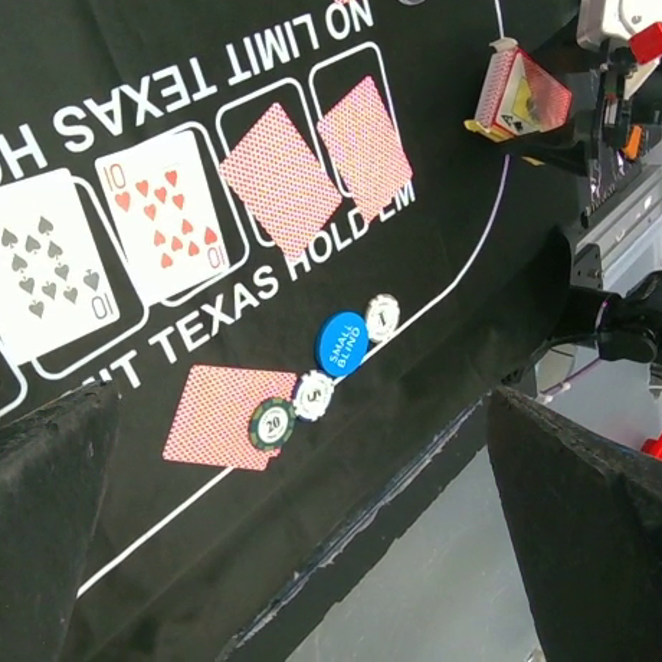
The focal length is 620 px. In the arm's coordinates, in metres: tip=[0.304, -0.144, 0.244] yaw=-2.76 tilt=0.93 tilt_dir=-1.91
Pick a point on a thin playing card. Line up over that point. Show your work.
Thin playing card: at (272, 171)
Where the gripper would land: (12, 280)
Offset right in the image ≈ 0.165 m
Offset up in the image ≈ 0.053 m
Image right, in the arm's axes = (cos(yaw), sin(yaw)) = (cos(-2.76), sin(-2.76)) = (-0.928, -0.372)
Image up, in the arm's axes = (-sin(yaw), cos(yaw)) = (0.372, -0.928)
Move = offset right × image right + offset up × image up = 0.165 × (-0.928, -0.372) + 0.053 × (0.372, -0.928) = (-0.133, -0.111) m
Target = tip + move = (0.304, -0.144) + (-0.133, -0.111) = (0.171, -0.255) m
Length of the move = √((-0.133)² + (-0.111)²) = 0.173 m
Already lined up (within 0.02 m)? 0.173 ≥ 0.02, so no
